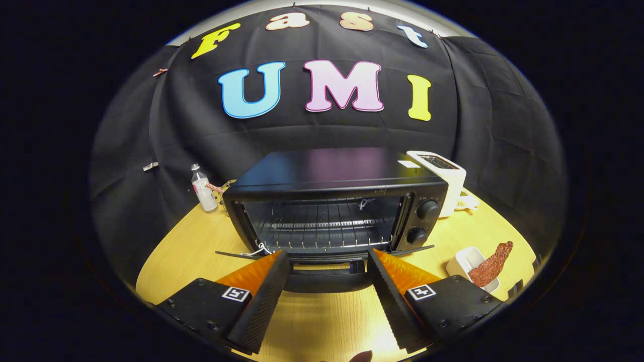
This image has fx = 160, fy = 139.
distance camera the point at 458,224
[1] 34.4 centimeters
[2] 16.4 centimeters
1
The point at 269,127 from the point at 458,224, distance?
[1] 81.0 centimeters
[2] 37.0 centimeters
1
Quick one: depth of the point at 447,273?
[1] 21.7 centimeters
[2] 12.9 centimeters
1
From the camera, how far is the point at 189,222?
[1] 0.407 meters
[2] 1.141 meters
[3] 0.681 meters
1
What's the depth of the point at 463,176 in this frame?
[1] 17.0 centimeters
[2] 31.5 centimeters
2
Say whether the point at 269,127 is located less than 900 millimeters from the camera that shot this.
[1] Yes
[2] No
1
